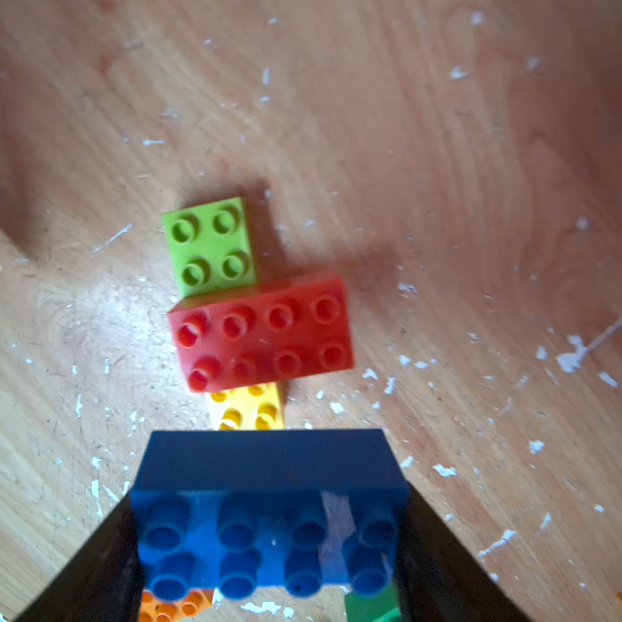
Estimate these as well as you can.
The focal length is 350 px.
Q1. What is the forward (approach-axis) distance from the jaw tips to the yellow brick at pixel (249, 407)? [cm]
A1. 6

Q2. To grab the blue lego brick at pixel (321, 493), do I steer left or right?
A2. right

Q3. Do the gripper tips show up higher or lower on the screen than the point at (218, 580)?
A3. higher

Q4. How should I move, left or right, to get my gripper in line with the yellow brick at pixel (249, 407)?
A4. left

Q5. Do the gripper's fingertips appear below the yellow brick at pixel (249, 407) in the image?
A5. yes

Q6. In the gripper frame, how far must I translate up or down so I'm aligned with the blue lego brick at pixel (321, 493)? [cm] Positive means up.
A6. +2

